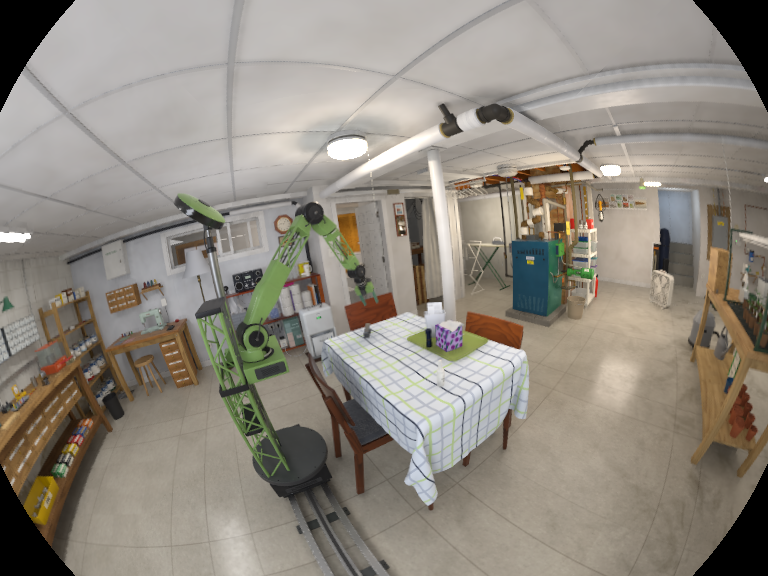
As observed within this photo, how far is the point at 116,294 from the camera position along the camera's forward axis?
6.540ft

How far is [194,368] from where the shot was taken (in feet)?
8.782

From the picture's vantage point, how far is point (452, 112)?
47.94 inches

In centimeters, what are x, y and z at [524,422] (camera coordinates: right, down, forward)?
(103.7, 99.3, 149.7)

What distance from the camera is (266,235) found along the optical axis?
320.1 centimetres

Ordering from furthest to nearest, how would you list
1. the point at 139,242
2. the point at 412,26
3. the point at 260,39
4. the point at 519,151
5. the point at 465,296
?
the point at 465,296
the point at 139,242
the point at 519,151
the point at 412,26
the point at 260,39

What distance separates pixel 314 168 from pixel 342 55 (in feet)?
5.354

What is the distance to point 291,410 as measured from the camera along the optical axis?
2.029 m

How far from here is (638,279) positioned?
338.4cm

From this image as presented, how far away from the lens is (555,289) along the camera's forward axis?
300.4 cm

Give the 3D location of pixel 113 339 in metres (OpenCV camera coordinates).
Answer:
(-3.838, 0.731, 2.076)

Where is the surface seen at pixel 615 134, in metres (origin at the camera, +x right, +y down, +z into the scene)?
(1.818, -1.205, 1.133)

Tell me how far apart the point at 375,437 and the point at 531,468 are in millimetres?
1009

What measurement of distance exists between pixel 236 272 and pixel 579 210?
5671mm

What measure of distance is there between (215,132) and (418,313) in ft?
12.176

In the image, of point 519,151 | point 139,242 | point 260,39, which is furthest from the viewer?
point 139,242

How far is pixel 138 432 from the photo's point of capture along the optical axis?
4.662 feet

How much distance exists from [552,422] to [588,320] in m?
2.154

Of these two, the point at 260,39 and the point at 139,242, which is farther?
the point at 139,242

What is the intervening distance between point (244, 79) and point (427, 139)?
1.050 m

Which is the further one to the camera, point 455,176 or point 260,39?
point 455,176

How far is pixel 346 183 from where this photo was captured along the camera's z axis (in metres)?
2.343

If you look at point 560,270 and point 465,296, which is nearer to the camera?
point 560,270
